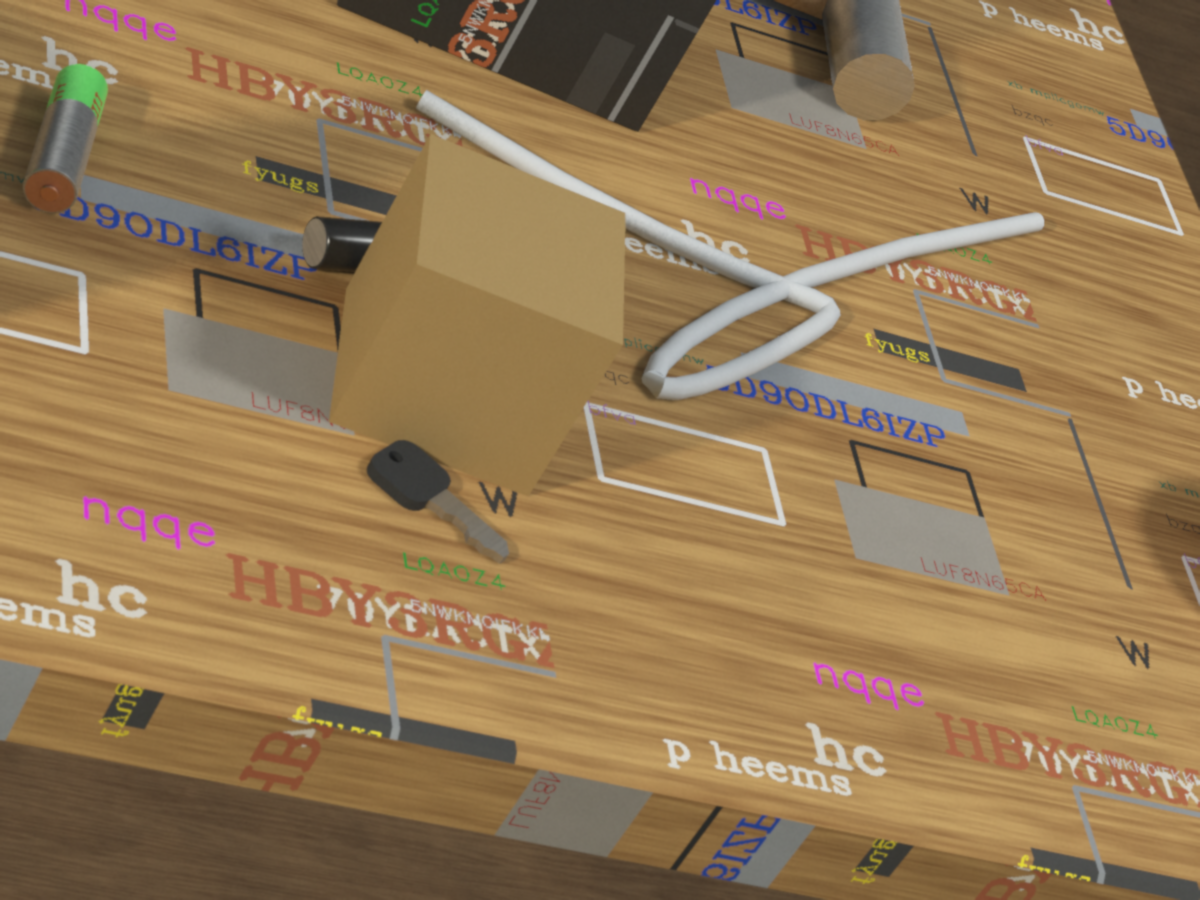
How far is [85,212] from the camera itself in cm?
82.7

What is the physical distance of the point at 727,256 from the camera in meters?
0.939

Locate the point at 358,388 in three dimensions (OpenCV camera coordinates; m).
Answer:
(-0.062, -0.016, 0.803)

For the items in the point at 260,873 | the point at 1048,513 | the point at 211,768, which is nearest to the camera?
the point at 211,768

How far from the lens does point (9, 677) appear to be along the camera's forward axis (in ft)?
2.324

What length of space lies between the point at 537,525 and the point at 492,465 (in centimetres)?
2.0

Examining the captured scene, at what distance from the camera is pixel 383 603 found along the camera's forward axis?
771mm

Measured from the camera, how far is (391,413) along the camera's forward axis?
0.808m

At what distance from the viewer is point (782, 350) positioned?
91.8 cm

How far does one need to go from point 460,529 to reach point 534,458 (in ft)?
0.097

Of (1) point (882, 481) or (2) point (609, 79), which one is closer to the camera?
(1) point (882, 481)

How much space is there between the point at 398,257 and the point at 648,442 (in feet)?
0.337

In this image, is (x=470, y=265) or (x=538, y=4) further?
(x=538, y=4)

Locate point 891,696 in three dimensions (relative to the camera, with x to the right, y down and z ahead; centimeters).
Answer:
(7.7, 6.5, 83.5)

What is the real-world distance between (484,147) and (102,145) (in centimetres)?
12.8

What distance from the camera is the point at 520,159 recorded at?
928 millimetres

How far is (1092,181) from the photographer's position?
42.83 inches

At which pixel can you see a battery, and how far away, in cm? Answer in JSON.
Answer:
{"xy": [65, 139], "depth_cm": 82.1}
